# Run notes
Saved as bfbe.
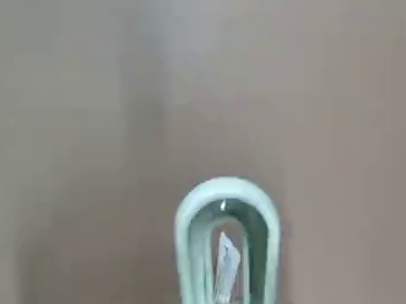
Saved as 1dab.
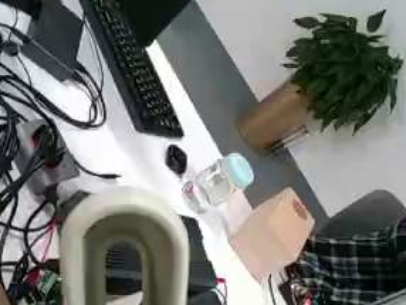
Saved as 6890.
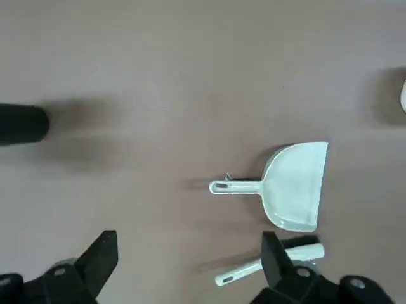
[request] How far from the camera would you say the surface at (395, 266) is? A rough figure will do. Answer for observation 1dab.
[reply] Depth: 180 centimetres.
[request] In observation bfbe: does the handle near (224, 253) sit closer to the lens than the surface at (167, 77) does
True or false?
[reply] true
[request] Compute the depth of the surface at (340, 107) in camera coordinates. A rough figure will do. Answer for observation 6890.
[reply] It's about 60 centimetres away.
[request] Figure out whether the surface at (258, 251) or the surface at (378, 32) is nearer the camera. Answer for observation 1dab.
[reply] The surface at (258, 251) is nearer.
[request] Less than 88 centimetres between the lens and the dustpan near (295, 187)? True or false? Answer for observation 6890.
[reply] true
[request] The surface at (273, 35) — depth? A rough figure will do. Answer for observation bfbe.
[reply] Roughly 43 centimetres.
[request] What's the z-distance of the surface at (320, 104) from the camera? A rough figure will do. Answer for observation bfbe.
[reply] About 44 centimetres from the camera.
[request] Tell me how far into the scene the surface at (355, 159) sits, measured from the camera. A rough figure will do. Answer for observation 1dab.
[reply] The camera is 335 centimetres from the surface at (355, 159).
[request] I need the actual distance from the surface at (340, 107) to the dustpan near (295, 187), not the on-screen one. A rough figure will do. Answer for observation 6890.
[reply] About 23 centimetres apart.
